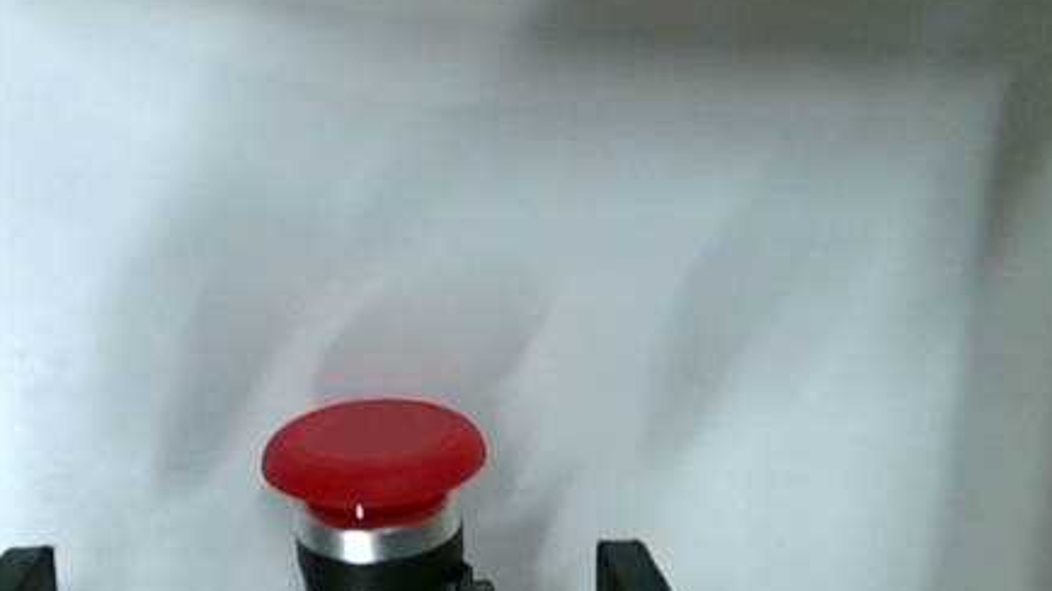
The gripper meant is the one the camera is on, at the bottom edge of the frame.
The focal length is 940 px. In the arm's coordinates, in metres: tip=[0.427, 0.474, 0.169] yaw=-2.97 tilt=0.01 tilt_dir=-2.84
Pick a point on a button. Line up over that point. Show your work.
Button: pixel (376, 466)
Spot straight below the gripper: (327, 556)
Gap right in the picture ≈ 0.009 m
Gap up in the picture ≈ 0.017 m
Picture right, in the arm's axes = (cos(yaw), sin(yaw)) = (cos(-2.97), sin(-2.97)) = (-0.985, -0.171)
Picture up, in the arm's axes = (-sin(yaw), cos(yaw)) = (0.171, -0.985)
Move = gap right × picture right + gap up × picture up = 0.009 × (-0.985, -0.171) + 0.017 × (0.171, -0.985) = (-0.006, -0.018) m
Goal = tip + move = (0.427, 0.474) + (-0.006, -0.018) = (0.421, 0.456) m
Distance to move = √((-0.006)² + (-0.018)²) = 0.019 m
Lined up before moving (within 0.02 m)? 0.019 < 0.02, so yes
